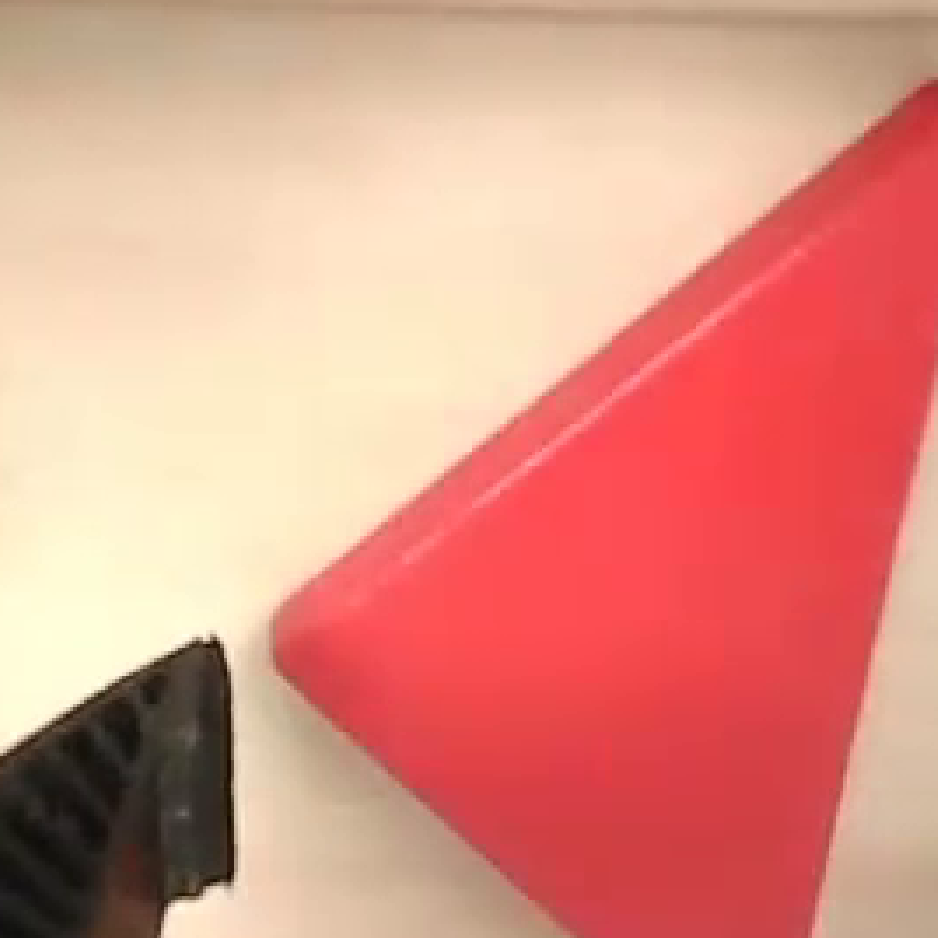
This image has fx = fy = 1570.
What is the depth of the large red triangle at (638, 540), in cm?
13.3
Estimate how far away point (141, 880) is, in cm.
10.7
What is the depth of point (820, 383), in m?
0.12
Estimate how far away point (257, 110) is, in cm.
12.0
